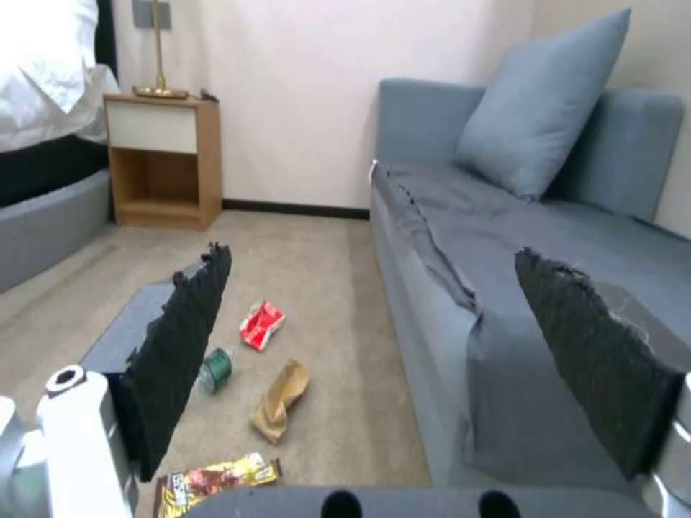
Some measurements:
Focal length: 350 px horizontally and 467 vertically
The camera sees the packet at (260, 324) at a depth of 1.008 m.
Pixel (205, 452) appears at a camera distance of 0.680 m.
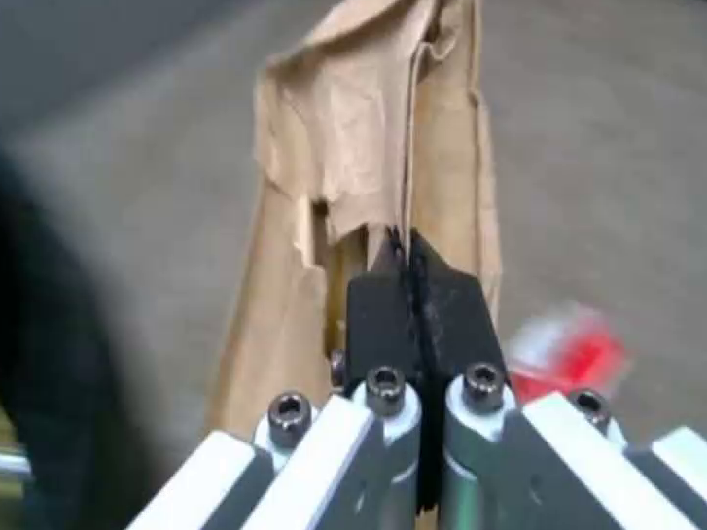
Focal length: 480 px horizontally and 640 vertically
The camera sees pixel (186, 272) at a depth of 0.609 m.
Pixel (194, 335) appears at a camera distance of 0.563 m.
